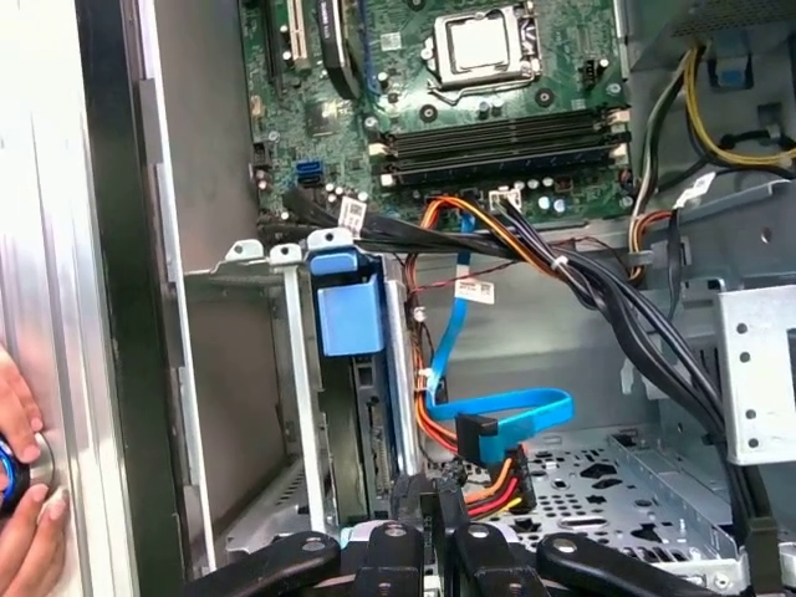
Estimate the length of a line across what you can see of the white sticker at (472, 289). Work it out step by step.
Actual size ~ 2.3 cm
Endpoints: (456, 286), (494, 294)
Apparent size = sqrt((494 - 456)**2 + (294 - 286)**2) = 39 px
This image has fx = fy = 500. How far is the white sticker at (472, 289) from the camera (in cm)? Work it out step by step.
Distance from the camera = focal length * actual size / apparent size = 500 * 2.3 / 39 = 29.5 cm
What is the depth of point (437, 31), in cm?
31.6
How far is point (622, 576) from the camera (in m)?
0.093
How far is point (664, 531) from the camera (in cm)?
20.8
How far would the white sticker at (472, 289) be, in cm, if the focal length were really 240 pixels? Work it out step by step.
Distance from the camera = focal length * actual size / apparent size = 240 * 2.3 / 39 = 14.2 cm
